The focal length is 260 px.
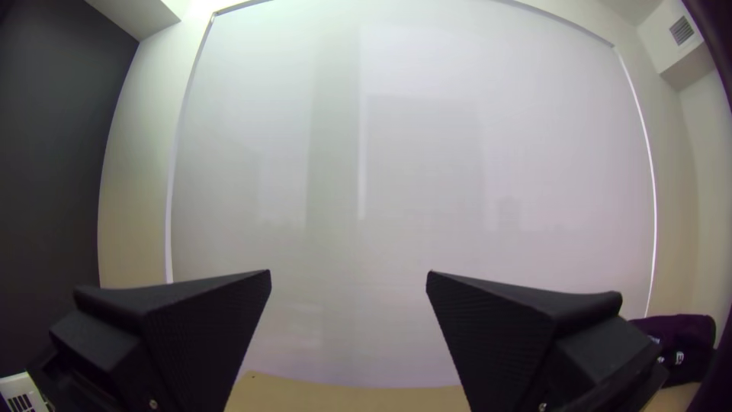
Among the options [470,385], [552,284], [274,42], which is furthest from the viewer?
[274,42]

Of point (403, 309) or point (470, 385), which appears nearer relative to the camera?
point (470, 385)

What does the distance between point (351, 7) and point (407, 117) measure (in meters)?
0.469

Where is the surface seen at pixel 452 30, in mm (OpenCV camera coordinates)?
(335, -577, 646)

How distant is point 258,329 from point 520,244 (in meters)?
0.735

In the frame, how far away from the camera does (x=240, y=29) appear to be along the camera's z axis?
0.738 m

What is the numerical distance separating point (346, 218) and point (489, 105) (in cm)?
51.0

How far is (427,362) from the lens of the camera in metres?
0.580

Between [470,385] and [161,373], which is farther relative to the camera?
[470,385]

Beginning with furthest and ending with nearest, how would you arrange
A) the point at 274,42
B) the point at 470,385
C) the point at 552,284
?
the point at 274,42, the point at 552,284, the point at 470,385

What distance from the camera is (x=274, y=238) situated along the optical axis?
2.136ft

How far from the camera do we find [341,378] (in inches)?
23.60

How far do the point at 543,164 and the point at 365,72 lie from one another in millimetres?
572

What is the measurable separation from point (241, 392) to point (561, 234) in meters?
0.899

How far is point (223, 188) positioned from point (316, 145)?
0.953 ft

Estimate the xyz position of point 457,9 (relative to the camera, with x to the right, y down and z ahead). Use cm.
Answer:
(38.0, -69.3, 64.9)

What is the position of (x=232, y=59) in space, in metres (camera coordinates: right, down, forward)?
(-0.389, -0.515, 0.725)

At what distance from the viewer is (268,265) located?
0.647 metres

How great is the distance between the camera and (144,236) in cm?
72.3

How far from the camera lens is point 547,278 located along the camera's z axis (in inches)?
22.10

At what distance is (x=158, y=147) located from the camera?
2.425 ft

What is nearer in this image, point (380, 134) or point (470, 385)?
point (470, 385)

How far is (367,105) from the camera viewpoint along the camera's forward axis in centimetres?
65.7
